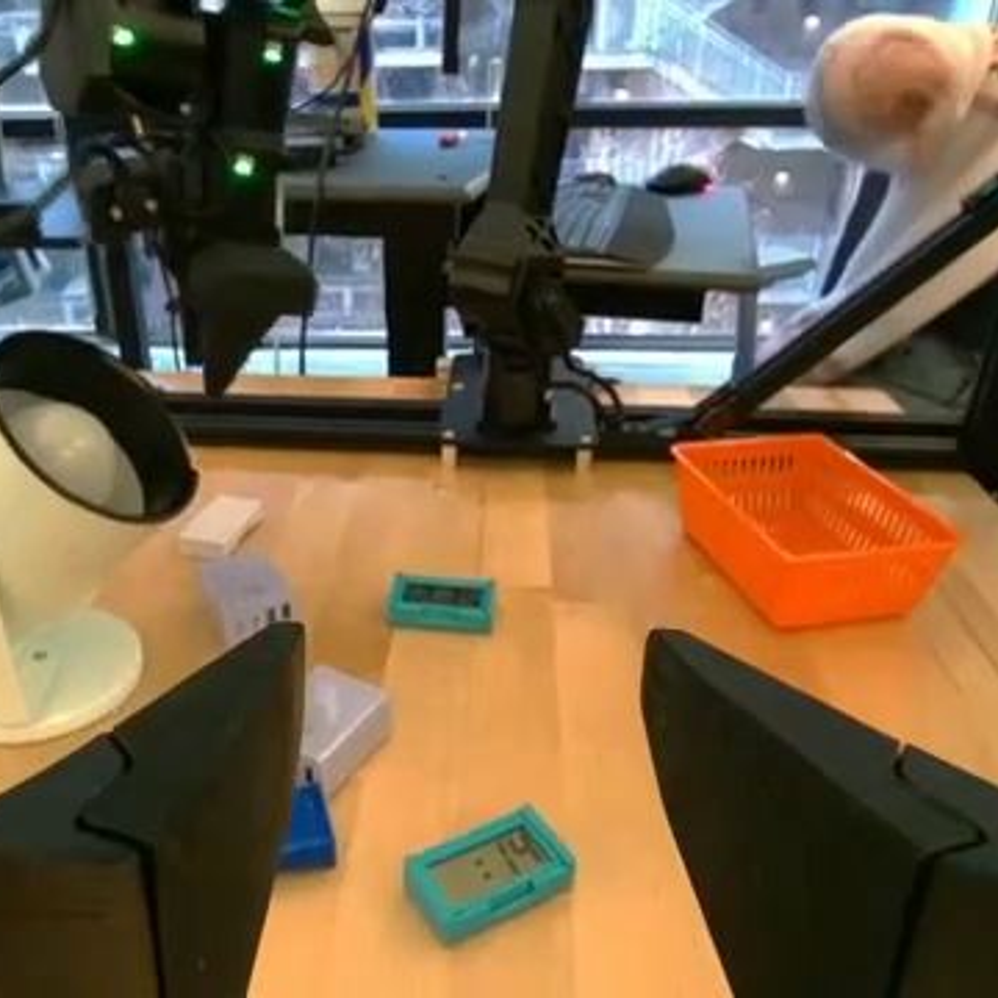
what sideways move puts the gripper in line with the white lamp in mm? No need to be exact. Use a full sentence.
Centering the tool tip on the white lamp calls for a sideways translation of 163mm to the left.
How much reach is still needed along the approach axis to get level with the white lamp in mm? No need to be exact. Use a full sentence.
Along the gripper's pointing direction, the white lamp lies ahead of the fingertips by 288mm.
